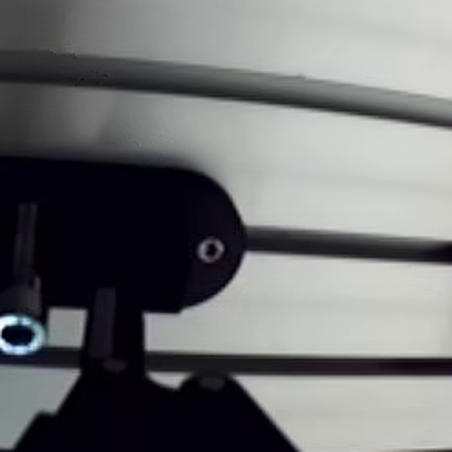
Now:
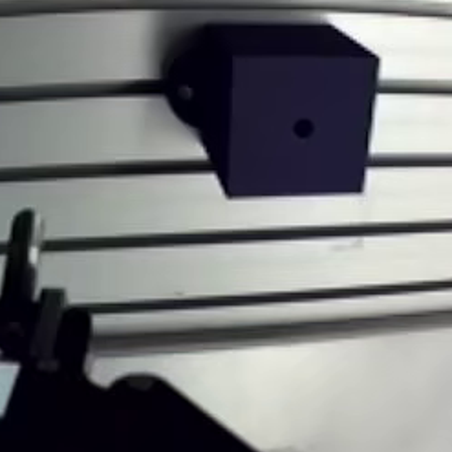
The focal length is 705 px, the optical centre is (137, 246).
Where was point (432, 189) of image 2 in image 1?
out of view
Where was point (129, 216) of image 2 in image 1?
[395, 429]
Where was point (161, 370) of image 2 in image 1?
out of view
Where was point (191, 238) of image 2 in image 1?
out of view
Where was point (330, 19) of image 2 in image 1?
out of view
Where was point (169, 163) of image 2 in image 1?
out of view
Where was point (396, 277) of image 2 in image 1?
out of view
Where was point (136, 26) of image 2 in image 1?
out of view
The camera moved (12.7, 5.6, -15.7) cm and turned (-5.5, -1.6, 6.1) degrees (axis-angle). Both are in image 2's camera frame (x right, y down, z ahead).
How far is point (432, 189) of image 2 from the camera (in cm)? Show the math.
Same point in image 1: out of view, so can't triangulate
Depth by eye ≈ 43.9 cm
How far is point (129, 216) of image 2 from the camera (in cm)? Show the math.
Same point in image 1: (395, 429)
Lens distortion: too large to triangulate
Depth by eye ≈ 43.2 cm
